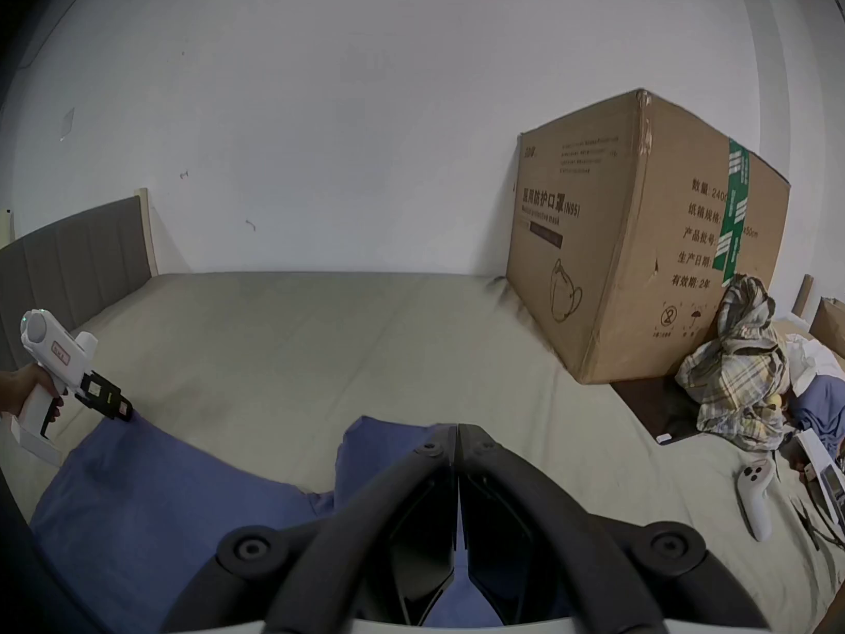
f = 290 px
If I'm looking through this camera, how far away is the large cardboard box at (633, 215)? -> 0.372 metres
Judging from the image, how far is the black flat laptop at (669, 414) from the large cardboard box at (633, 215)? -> 0.340 metres
